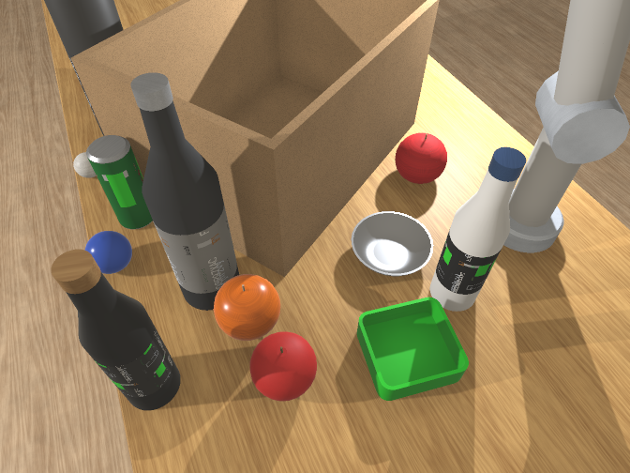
> How far is it from the bottle @ (x=117, y=333) over to the tray @ (x=411, y=348)?
Around 32.8 cm, point to point.
> Pick the farther one: the can @ (x=120, y=179) or the bottle @ (x=117, y=333).
The can sits farther back.
> Camera-to-ball @ (x=110, y=251) range?
Roughly 59.1 cm from the viewpoint.
> distance camera point (x=246, y=68)
Somewhere near 82.7 cm.
> I'd like to know which is nearer the camera: point (x=181, y=401) or point (x=291, y=11).
Looks like point (x=181, y=401).
> Estimate the distance between the camera and the tray @ (x=411, y=348).
It's 55.7 cm away.
